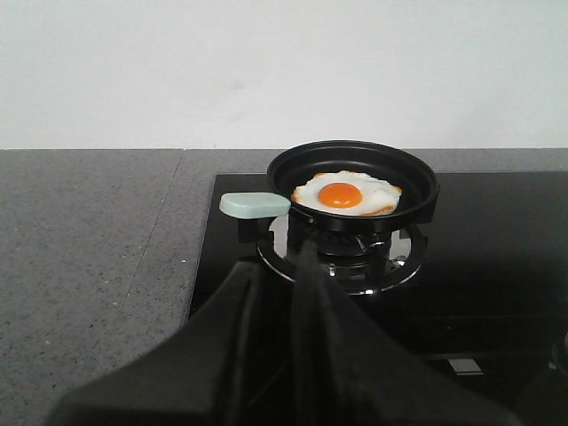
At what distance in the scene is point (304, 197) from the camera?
0.423 meters

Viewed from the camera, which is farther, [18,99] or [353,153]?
[18,99]

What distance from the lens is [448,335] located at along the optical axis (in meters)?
0.363

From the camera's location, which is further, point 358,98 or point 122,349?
point 358,98

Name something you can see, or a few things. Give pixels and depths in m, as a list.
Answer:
- fried egg (346,194): 0.416 m
- black frying pan (417,190): 0.435 m
- hob (240,293): 0.105 m

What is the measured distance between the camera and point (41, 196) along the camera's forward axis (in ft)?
1.815

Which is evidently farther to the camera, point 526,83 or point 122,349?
point 526,83

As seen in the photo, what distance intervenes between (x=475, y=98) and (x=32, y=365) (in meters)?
0.668

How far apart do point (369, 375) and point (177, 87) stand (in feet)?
2.072

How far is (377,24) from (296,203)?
365 millimetres

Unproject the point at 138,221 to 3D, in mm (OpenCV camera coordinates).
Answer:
(-170, 33, 510)

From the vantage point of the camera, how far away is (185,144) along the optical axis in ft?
2.284

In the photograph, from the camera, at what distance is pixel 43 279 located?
41.7cm

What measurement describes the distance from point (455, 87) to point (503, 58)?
3.03 inches

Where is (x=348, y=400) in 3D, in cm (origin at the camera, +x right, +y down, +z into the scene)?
(1.0, 3.2, 6.8)

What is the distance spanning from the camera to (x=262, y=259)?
0.446 m

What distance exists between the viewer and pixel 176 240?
476mm

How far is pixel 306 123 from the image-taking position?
691 millimetres
